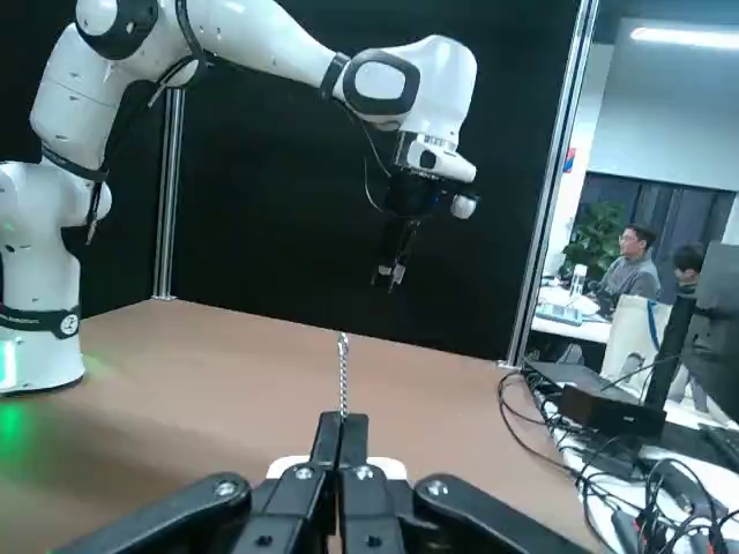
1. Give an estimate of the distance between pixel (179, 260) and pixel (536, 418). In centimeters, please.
119.7 cm
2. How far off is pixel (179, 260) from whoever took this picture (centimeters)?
150.5 cm
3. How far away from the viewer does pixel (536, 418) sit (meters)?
1.030 m
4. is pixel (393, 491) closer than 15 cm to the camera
yes
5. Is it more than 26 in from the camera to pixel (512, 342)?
yes
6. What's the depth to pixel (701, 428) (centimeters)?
109.7 cm
